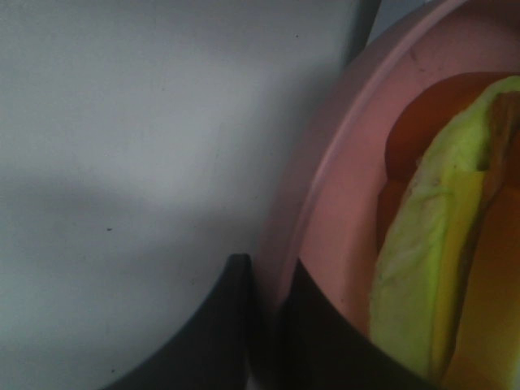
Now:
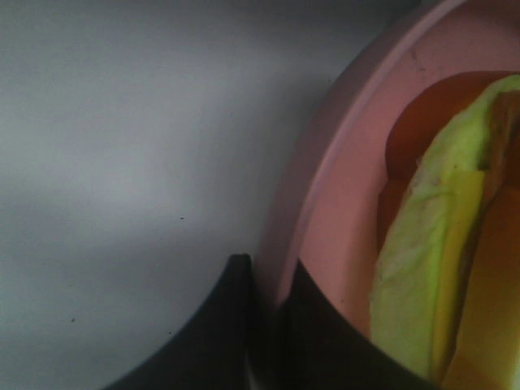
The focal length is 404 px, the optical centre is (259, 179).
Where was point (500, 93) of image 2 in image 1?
moved
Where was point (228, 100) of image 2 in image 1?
[152, 71]
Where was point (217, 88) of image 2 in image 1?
[133, 57]
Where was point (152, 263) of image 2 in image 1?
[71, 288]
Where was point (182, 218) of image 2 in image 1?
[106, 228]
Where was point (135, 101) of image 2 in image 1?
[14, 81]
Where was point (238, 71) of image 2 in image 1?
[161, 31]
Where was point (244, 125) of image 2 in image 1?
[178, 102]
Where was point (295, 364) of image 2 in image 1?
on the gripper
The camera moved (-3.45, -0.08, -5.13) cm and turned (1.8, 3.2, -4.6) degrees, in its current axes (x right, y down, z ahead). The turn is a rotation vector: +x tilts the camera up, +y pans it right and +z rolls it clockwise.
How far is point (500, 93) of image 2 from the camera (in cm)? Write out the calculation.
Same point in image 1: it moved, so can't triangulate
Depth by eye ≈ 13.1 cm
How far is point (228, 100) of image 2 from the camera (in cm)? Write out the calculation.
Same point in image 1: (152, 71)
Lens distortion: small
With the camera's turn undone = (152, 71) rotated by (-1.8, -3.2, 4.6) degrees = (137, 74)
Shift in x = 137 - 228 = -91 px
Pixels from centre = 137 - 259 = -122 px
Depth = (focal length × move right - pixels from centre × move ahead) / shift = (404 × (-3.45) - (-122) × (-5.13)) / (-91) = (-1393.8 - 625.86) / (-91) = -2019.66 / (-91) = 22.2 cm
